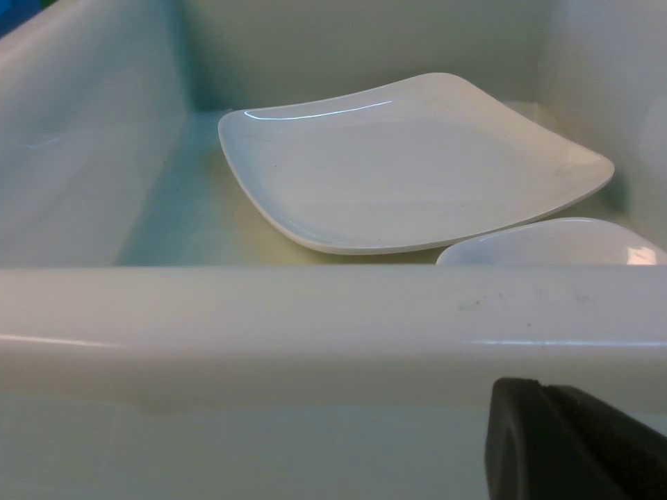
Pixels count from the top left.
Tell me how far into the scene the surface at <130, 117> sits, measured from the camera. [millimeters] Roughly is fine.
432mm from the camera.
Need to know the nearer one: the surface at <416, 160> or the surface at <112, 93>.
Pretty sure it's the surface at <112, 93>.
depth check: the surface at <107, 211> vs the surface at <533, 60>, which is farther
The surface at <533, 60>, I'd say.
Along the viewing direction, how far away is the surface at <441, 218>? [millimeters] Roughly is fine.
Its depth is about 416mm.
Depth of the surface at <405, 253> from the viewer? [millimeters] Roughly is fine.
Looks like 372mm.
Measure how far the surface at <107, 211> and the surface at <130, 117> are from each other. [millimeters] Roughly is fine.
Approximately 86mm.
